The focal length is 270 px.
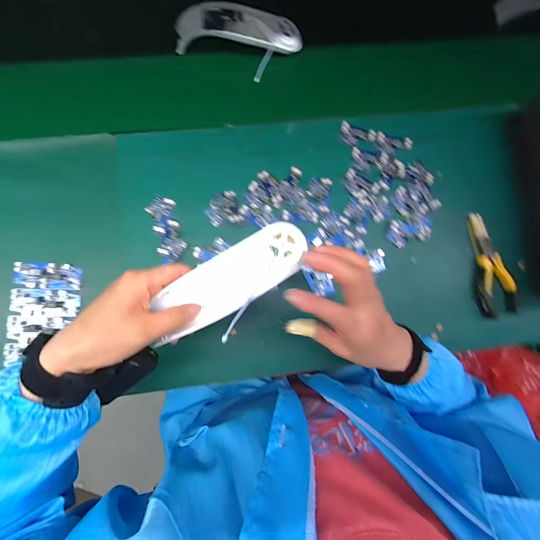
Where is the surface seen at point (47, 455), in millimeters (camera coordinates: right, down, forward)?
(-182, 152, 224)

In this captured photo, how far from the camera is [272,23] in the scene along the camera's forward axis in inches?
17.02

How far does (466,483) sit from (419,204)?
1.204 feet

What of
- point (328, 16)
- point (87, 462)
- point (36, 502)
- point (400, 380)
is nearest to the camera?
point (36, 502)

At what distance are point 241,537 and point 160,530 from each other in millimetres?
51

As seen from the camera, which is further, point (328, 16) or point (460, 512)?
point (328, 16)

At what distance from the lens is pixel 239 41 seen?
0.424 meters

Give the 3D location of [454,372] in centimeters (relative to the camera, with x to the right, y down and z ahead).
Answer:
(21.6, 12.0, 32.1)

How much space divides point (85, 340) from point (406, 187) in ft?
1.544

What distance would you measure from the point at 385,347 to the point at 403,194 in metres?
0.280

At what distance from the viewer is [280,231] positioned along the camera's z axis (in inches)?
10.85

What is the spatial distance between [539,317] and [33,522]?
1102mm

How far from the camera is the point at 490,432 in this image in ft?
0.850

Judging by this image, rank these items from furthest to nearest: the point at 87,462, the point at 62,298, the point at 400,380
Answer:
the point at 87,462 → the point at 62,298 → the point at 400,380

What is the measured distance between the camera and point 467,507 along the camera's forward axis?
0.613 ft

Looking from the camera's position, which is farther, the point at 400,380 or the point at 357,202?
the point at 357,202

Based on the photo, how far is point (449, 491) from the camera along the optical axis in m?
0.201

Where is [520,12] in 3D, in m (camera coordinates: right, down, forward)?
(0.440, -0.452, 0.480)

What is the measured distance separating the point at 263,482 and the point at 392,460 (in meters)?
0.109

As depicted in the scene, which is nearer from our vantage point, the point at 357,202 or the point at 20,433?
the point at 20,433

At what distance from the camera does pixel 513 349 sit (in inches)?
24.03

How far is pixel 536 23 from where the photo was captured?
461mm

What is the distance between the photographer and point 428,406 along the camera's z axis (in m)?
0.317
